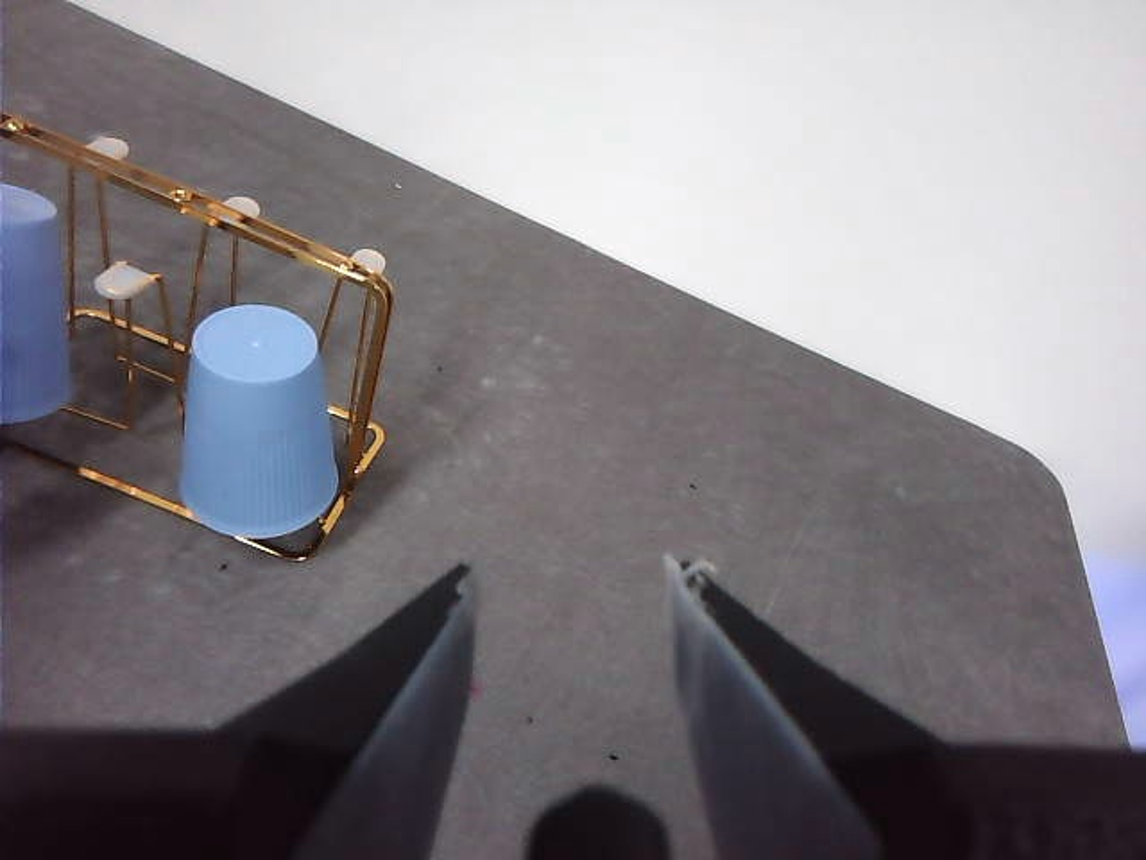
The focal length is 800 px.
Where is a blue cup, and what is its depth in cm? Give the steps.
Pixel: (260, 473)
Endpoints: (259, 305), (259, 536)
Span in pixels = 536 - 305 = 231 px
True span: about 12.4 cm
Depth = focal length * true span / span in pixels = 800 * 12.4 / 231 = 42.9 cm
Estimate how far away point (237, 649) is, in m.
0.43
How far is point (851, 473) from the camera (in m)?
0.73
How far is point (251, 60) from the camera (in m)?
0.83
